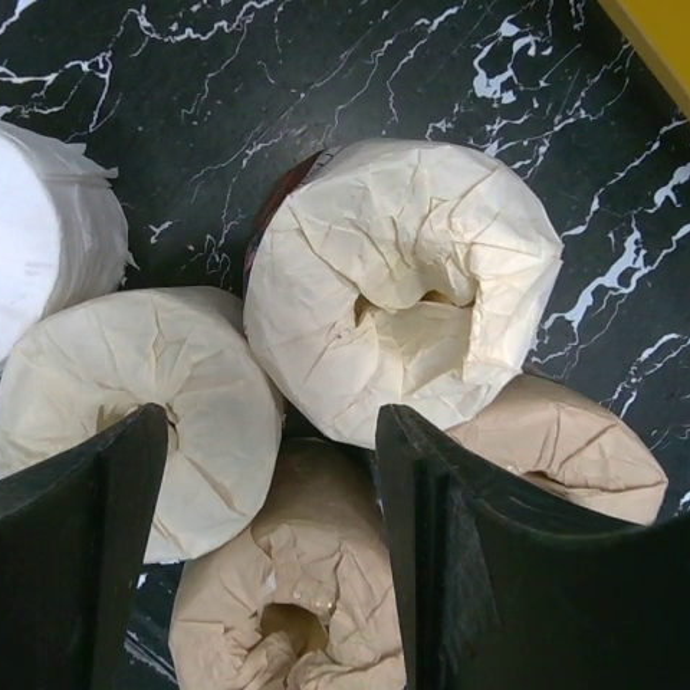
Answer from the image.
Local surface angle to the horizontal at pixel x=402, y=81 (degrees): 0
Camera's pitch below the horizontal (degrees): 77
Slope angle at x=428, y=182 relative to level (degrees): 5
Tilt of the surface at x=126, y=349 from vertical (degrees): 85
